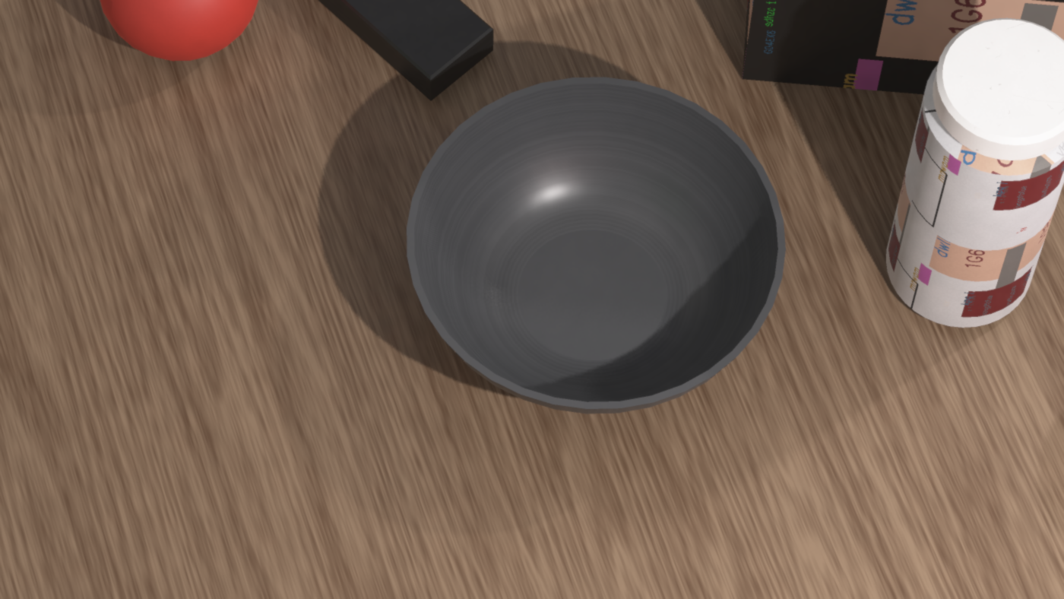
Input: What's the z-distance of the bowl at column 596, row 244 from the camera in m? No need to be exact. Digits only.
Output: 1.3
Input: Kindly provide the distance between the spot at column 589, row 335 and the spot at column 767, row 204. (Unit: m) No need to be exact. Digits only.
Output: 0.1
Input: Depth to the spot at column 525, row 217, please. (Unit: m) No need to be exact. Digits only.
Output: 1.3
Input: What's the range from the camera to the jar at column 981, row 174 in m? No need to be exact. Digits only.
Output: 1.2
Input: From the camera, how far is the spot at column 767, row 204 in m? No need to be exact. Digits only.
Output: 1.3
